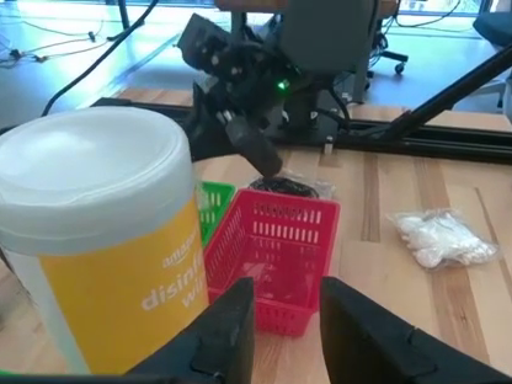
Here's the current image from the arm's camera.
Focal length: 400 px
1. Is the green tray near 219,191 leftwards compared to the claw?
yes
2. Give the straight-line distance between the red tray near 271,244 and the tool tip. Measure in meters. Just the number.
0.355
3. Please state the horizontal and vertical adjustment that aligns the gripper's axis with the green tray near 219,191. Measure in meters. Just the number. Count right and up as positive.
[-0.053, -0.064]
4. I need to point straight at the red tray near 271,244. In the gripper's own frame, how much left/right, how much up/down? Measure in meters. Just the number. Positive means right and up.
[0.006, -0.124]
